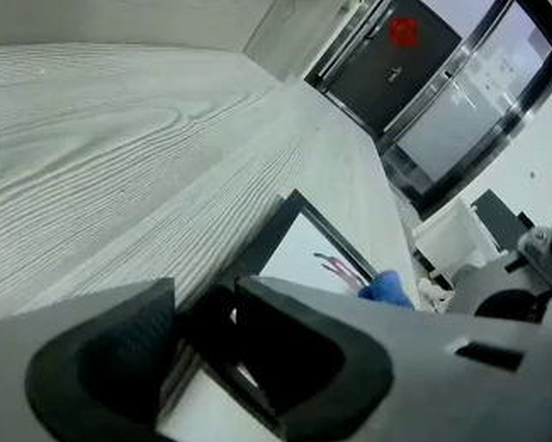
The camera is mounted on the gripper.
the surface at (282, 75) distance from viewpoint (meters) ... 0.55
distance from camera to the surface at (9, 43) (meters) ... 0.10
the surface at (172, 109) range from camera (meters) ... 0.20
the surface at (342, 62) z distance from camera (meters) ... 2.58
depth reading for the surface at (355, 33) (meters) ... 2.38
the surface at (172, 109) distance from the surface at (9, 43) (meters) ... 0.15
